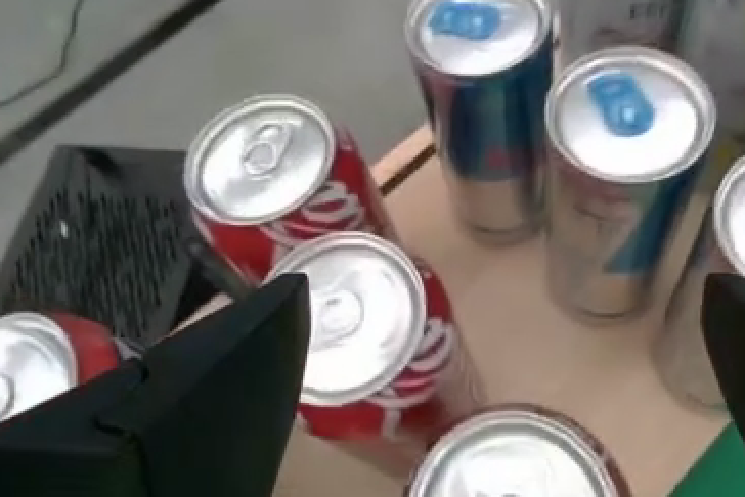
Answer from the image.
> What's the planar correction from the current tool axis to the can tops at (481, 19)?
right: 0.1 in, then up: 1.3 in
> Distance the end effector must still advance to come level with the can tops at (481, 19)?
5.6 in
